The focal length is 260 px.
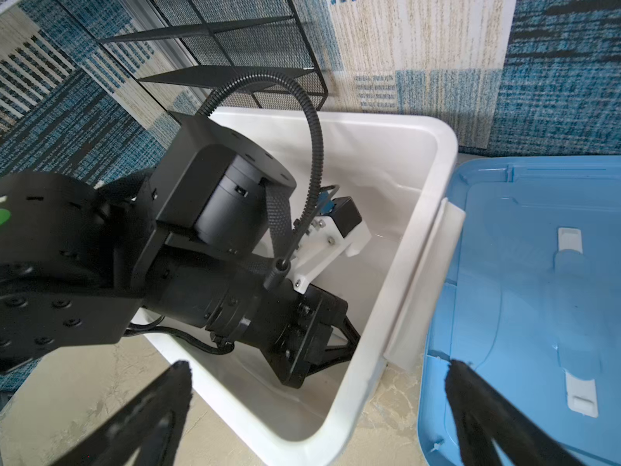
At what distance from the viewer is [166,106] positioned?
0.63 metres

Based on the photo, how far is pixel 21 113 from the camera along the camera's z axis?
1.534ft

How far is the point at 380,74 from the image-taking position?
0.38 m

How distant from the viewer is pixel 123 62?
0.55 metres

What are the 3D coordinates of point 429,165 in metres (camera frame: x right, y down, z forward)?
(0.097, -0.052, 0.210)

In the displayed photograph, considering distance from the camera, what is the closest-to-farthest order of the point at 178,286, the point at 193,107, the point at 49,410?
the point at 178,286, the point at 49,410, the point at 193,107

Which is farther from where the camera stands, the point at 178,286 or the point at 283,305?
the point at 283,305

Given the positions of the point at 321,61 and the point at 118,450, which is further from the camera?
the point at 321,61

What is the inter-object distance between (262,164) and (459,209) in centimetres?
12.2

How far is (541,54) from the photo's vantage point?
0.26 meters

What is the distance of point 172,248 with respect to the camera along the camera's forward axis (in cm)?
16.2

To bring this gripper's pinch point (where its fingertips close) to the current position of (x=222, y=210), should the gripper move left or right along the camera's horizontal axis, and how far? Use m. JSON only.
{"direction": "left", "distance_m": 0.051}

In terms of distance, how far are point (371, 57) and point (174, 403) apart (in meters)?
0.42

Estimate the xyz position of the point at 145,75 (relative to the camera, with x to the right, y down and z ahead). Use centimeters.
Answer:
(-36.2, -32.3, 58.4)

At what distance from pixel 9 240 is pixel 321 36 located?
408mm

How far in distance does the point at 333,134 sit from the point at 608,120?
0.30 meters

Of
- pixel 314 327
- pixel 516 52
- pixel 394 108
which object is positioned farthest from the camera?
pixel 394 108

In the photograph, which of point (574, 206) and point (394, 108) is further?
point (394, 108)

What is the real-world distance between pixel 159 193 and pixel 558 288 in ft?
1.16

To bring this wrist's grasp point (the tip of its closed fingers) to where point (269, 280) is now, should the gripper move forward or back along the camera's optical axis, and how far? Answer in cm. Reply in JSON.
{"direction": "forward", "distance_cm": 8.1}

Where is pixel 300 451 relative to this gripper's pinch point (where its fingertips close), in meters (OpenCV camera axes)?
(-0.007, 0.054, 0.039)

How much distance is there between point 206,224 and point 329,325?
0.11 meters

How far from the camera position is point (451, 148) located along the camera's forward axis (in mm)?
180

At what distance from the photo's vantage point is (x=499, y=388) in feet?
0.78

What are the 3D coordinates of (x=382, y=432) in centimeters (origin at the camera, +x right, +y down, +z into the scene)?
(7.2, 18.6, 26.2)

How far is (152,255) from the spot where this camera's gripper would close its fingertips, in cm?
10.3

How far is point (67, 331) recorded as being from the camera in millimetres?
124
